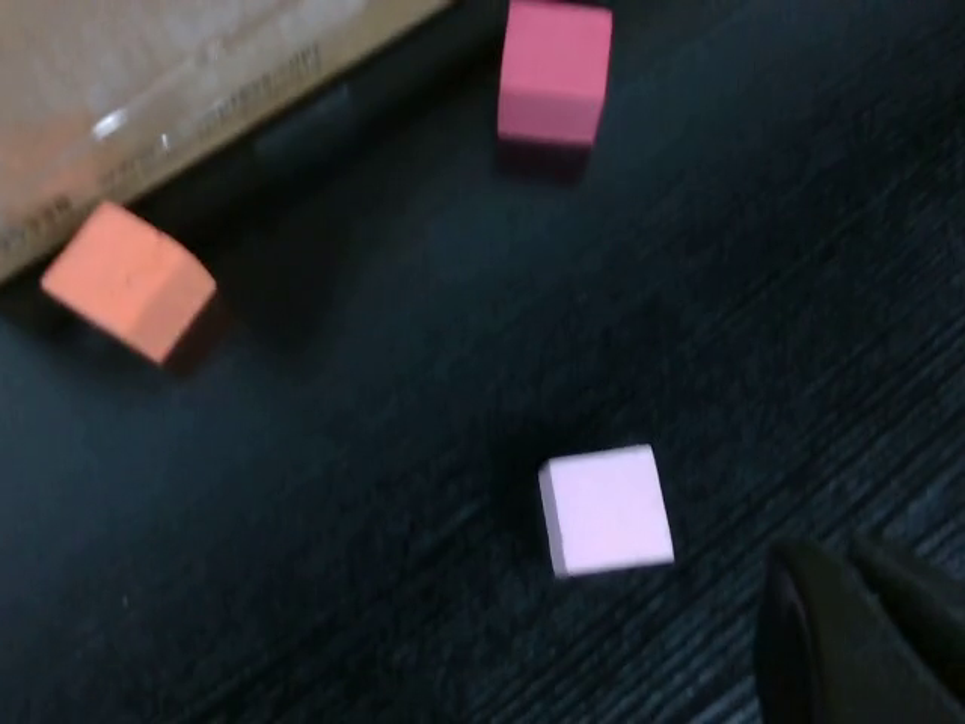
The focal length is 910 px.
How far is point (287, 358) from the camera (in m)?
0.34
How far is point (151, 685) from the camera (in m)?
0.31
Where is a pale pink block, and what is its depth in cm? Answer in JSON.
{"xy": [606, 510], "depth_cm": 29.0}
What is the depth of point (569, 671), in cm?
31.3
